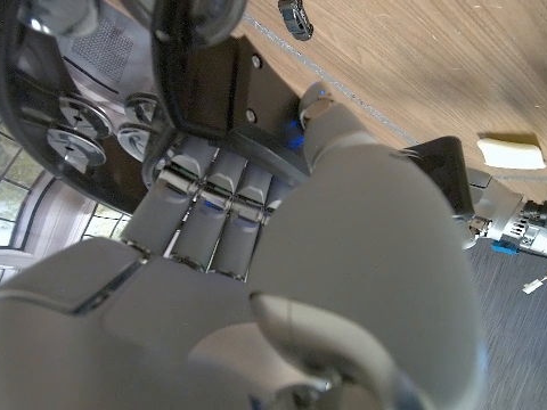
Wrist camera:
depth to the spot at pixel <75, 64>:
21.0 inches
closest between the spot at pixel <454, 25> and the spot at pixel <540, 161>:
the spot at pixel <454, 25>
the spot at pixel <3, 145> depth:
17.5 inches
distant one of the spot at pixel <357, 71>, the spot at pixel <504, 363>:
the spot at pixel <504, 363>
the spot at pixel <500, 320> camera depth:
63.9 inches
